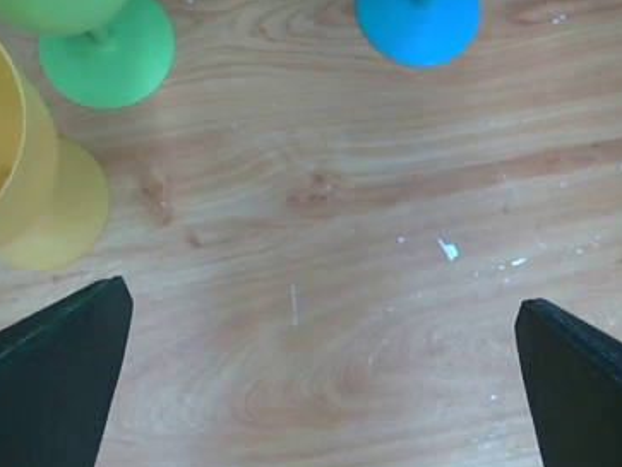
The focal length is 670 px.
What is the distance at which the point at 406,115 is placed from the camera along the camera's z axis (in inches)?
15.36

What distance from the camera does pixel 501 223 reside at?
0.39 metres

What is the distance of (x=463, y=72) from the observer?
1.299 feet

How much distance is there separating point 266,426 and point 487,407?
0.12 m

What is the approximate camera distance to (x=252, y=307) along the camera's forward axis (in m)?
0.37

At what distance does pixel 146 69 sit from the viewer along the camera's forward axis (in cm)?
37.7

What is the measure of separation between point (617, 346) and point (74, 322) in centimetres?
9.4

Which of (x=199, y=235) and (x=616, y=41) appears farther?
(x=616, y=41)

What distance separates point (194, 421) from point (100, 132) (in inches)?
6.59

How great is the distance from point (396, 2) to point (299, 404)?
0.783 feet

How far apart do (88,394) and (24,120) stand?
0.380ft

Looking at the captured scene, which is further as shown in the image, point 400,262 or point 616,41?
point 616,41

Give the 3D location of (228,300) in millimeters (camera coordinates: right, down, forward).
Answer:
(-45, 37, 371)

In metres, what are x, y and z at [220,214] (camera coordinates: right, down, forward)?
(-0.051, -0.011, 0.375)

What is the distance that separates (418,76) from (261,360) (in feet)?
0.62

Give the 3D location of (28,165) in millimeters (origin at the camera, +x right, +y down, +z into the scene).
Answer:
(-92, -22, 218)

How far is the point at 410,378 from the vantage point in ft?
1.23

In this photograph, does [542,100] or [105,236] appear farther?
[542,100]

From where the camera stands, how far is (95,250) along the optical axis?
0.37 m

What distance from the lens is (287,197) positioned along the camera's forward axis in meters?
0.38

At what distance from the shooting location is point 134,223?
371mm
